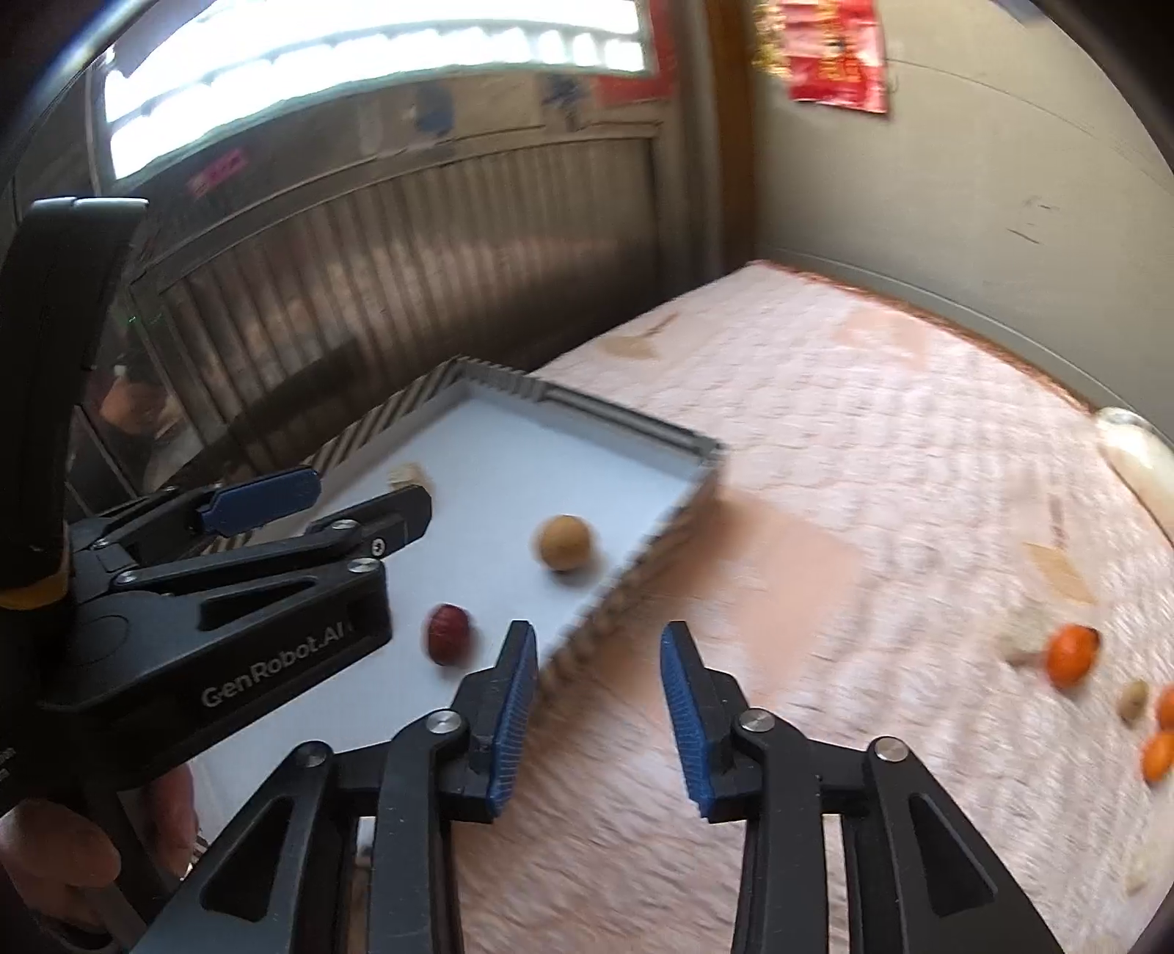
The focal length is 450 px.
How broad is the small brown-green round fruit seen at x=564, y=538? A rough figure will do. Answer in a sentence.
To fit around the small brown-green round fruit seen at x=564, y=538, the fingers should spread 27 millimetres.
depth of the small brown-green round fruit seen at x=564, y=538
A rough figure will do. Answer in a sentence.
From the viewpoint of this photo, the small brown-green round fruit seen at x=564, y=538 is 205 millimetres away.
